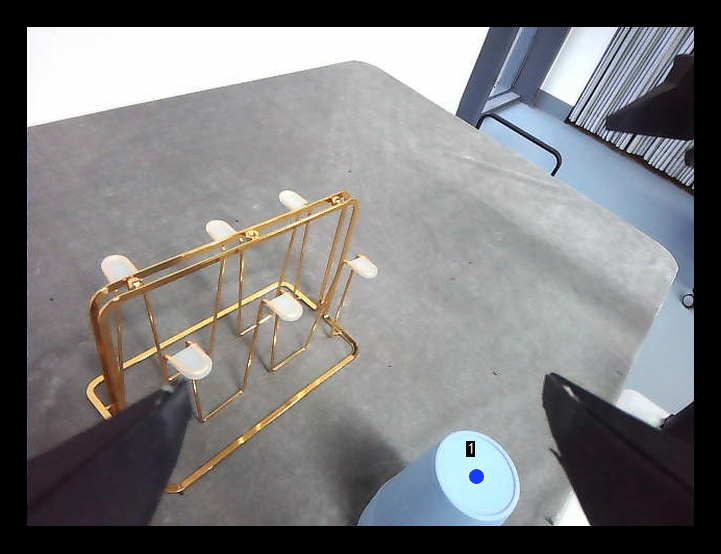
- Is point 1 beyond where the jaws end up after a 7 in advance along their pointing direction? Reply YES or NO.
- NO
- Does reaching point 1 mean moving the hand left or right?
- Horizontally, point 1 is offset from the gripper to the right.
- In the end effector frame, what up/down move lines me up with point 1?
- Measured in the wrist cam image, point 1's vertical distance from the end effector's aim line is 6.0 in down.
